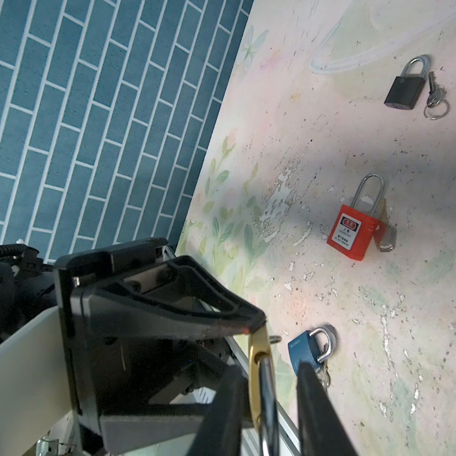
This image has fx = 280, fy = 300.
Pushed sideways the long way to the frame's border, which border does the black padlock at column 408, row 84 hit, right or left?
Left
Camera's-eye view: which sideways move, left or right, would carry the gripper clear of the red padlock at column 355, row 227?
Left
Which side should I shove the red padlock at column 355, row 227 from, right or left, so it slides out of the frame across the more distant side edge?
Right
Taking the black padlock at column 408, row 84 as zero, is the gripper's sideways error toward the camera's right or left?
Left
